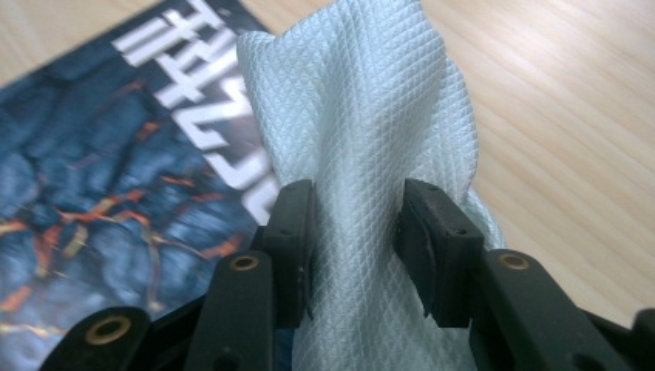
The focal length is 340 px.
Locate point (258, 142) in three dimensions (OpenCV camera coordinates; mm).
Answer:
(-25, -15, 123)

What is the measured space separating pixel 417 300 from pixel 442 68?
6.4 cm

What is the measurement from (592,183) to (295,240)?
0.13m

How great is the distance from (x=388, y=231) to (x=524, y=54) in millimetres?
123

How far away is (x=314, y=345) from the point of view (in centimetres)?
7.6

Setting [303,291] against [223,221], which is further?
[223,221]

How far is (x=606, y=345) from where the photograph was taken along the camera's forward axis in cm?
4.5

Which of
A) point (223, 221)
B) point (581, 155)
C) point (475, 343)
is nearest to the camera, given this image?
point (475, 343)

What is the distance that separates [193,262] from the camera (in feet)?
0.35

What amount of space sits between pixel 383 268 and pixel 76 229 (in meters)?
0.10

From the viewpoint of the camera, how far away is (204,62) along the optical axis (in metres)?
0.13

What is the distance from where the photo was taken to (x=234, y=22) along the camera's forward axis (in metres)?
0.14

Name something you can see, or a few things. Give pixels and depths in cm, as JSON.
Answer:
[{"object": "cloth", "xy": [363, 116], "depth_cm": 8.2}]

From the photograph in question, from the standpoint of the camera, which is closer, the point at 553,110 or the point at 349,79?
the point at 349,79

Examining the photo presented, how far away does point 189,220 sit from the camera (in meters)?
0.11

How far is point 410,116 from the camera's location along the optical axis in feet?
0.29

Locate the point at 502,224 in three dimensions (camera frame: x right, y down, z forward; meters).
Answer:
(0.066, 0.015, 0.125)

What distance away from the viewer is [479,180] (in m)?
0.13
